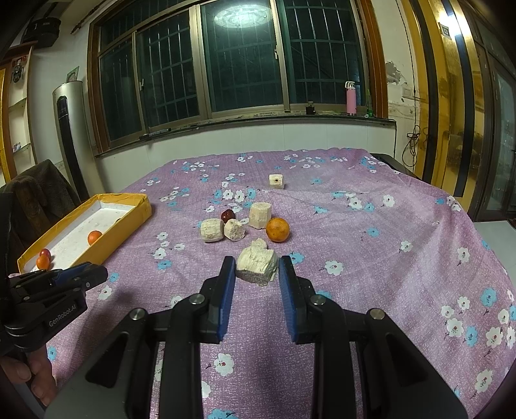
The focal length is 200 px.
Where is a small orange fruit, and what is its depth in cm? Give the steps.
Pixel: (278, 228)
Endpoints: (277, 217), (277, 242)
Size in the image = 242 - 217 = 25 px
True size: about 3.1 cm
Distance from the camera = focal length * true size / size in the image = 200 * 3.1 / 25 = 24.8 cm
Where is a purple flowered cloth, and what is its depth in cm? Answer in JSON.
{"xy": [375, 238], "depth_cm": 23.6}
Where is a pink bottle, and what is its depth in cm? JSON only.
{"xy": [350, 85], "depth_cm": 95.6}
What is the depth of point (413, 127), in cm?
94.8
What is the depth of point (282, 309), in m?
0.17
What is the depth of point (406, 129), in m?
0.98
